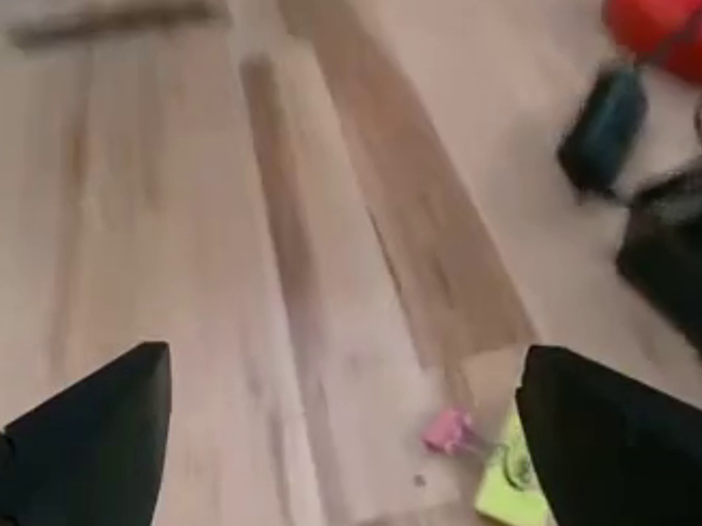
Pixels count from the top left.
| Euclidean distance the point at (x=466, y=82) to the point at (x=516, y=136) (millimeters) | 49 |
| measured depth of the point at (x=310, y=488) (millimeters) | 228 |
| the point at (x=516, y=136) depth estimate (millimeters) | 331 |
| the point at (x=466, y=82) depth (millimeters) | 362 |
